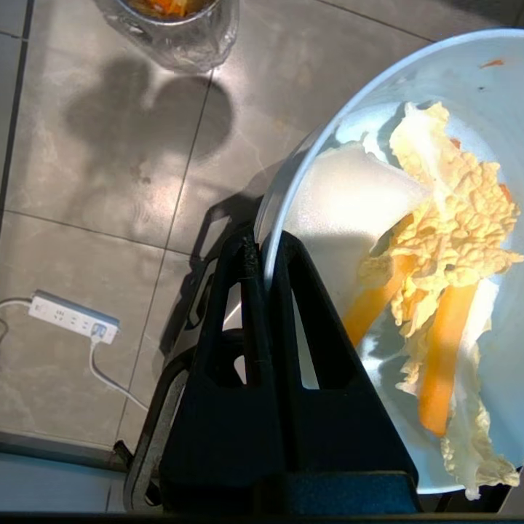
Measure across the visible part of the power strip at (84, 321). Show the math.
Physical span ≈ 21.7 cm
Endpoints: (31, 301), (116, 333)
Span in the image = √((116 − 31)² + (333 − 301)²) = 91 px
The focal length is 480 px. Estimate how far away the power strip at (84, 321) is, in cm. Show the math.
Distance from the camera = focal length × physical span / span in the image = 480 × 21.7 / 91 = 114.5 cm
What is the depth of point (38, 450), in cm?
133.4
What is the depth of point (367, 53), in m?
1.023
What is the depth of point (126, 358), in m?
1.250
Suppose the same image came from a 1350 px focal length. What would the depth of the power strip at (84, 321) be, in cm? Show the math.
Distance from the camera = focal length × physical span / span in the image = 1350 × 21.7 / 91 = 321.9 cm
